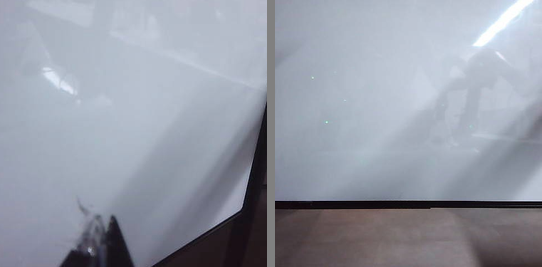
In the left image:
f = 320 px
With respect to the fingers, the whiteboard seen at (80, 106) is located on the left.
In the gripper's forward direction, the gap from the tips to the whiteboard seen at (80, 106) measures 0.241 meters.
